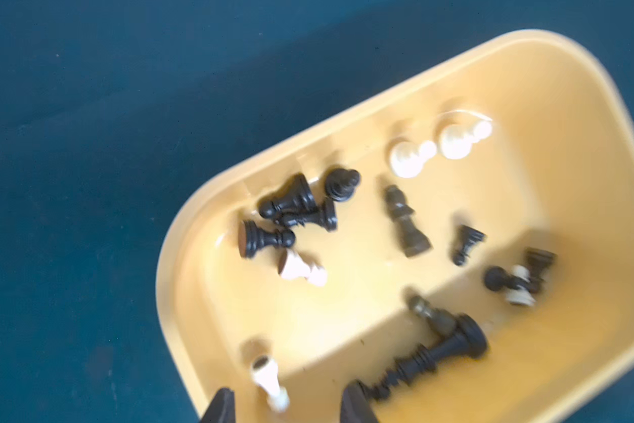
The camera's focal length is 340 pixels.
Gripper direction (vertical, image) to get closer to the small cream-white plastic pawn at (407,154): up.
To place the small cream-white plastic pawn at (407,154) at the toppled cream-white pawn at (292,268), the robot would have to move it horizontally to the left in the image.
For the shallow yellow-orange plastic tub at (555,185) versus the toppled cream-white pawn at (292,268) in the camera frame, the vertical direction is up.
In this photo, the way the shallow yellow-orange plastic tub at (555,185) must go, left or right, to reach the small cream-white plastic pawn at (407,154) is left.
